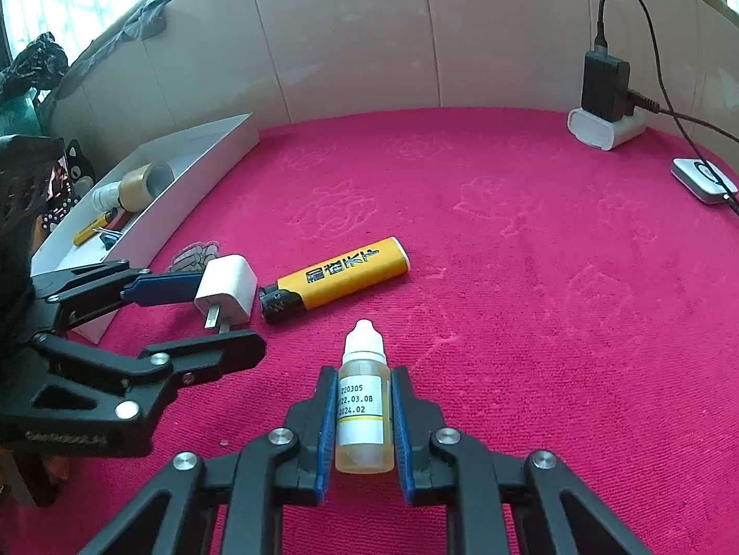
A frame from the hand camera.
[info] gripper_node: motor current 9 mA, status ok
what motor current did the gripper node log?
9 mA
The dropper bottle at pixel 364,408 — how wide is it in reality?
~1.9 centimetres
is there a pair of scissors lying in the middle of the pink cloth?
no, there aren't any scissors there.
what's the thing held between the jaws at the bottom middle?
it's a small clear bottle with a white cap and a printed label.
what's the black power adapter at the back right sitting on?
a white block
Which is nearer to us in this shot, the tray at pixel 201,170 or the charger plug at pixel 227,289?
The charger plug
